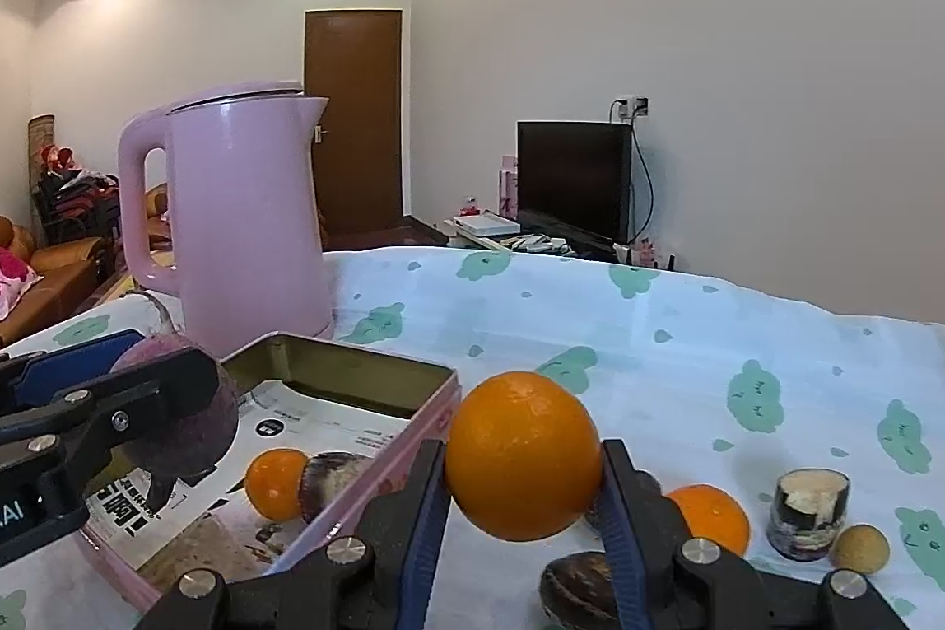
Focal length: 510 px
> If you rotated this photo by 180 degrees, would the orange at column 523, row 464 be the lower of the two, compared with the tall pink kettle at column 249, row 274?
no
> Pushing the tall pink kettle at column 249, row 274 rightward: does that bring it nearer the image centre?
yes
> Would it be false to say the orange at column 523, row 464 is to the right of the tall pink kettle at column 249, row 274 from the camera's view?
no
> Turn the image upside down: which of the orange at column 523, row 464 or the tall pink kettle at column 249, row 274 would now appear lower?
the tall pink kettle
